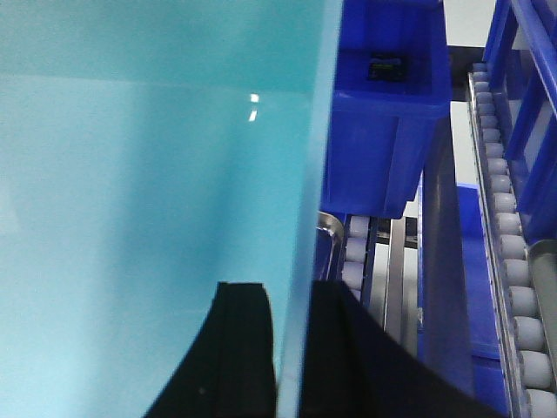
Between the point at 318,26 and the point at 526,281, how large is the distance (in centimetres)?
40.3

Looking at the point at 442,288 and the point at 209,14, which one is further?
the point at 442,288

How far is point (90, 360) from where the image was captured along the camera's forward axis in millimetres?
201

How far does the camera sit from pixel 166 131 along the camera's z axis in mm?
227

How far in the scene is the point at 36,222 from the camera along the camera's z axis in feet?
0.696

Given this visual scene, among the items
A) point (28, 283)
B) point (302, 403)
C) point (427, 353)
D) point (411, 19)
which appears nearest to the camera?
point (302, 403)

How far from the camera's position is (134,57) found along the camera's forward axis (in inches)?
9.05

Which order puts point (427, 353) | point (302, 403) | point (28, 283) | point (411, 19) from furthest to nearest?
point (411, 19) → point (427, 353) → point (28, 283) → point (302, 403)

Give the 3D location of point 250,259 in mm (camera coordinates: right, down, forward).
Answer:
(-14, 32, 213)

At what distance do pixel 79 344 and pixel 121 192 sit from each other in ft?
0.244

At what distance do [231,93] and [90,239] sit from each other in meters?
0.106

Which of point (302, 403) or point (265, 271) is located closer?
point (302, 403)

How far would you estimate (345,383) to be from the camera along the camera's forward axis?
8.0 centimetres

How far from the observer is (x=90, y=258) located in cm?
21.6

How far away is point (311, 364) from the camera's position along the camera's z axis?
0.084m

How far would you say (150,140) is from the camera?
0.224 metres

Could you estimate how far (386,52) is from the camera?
0.757m

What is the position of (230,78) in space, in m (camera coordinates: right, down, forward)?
(-0.026, -0.063, 0.234)

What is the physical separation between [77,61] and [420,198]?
411 millimetres

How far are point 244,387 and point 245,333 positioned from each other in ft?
0.049

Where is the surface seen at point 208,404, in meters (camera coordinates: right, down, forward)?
(-0.011, 0.034, 0.071)

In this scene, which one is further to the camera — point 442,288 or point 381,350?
point 442,288

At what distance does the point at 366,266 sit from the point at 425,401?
0.454m
